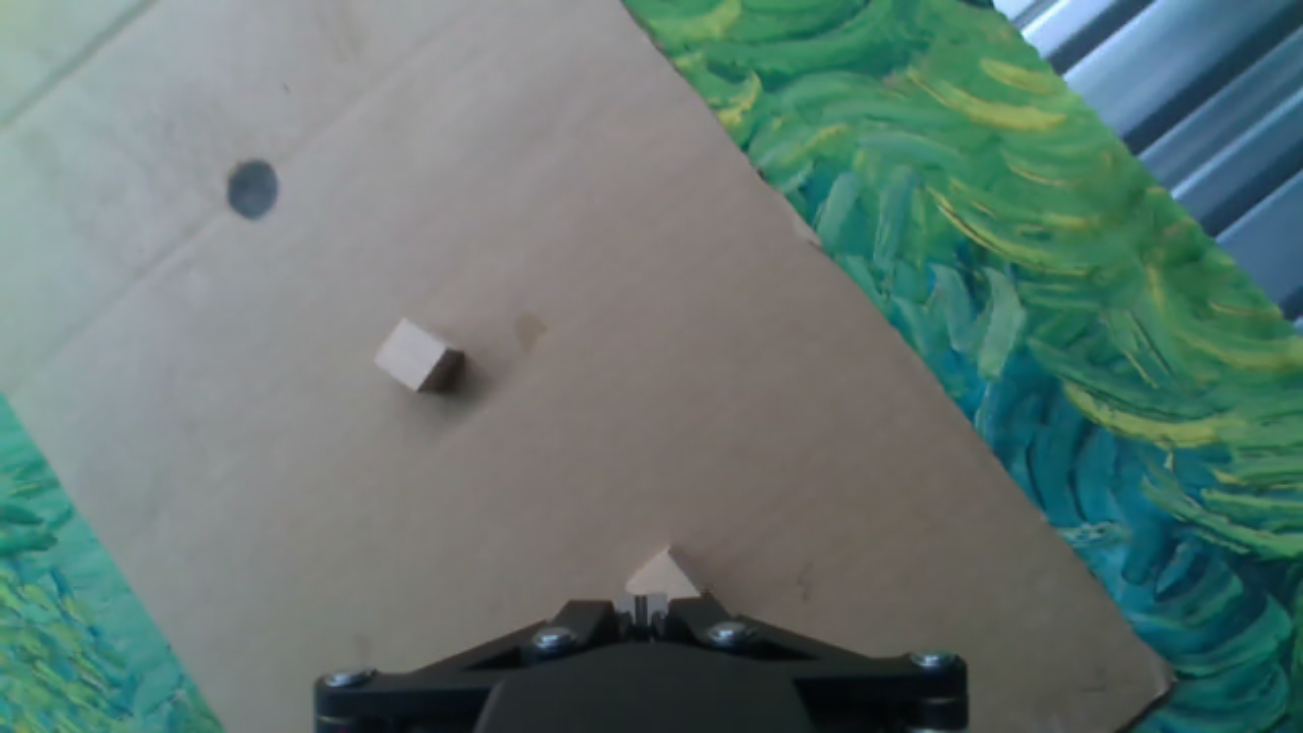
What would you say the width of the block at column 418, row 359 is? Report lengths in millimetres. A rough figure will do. 20
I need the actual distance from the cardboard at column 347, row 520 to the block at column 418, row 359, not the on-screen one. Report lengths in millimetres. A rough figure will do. 72
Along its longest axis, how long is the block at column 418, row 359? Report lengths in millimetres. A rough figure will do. 29
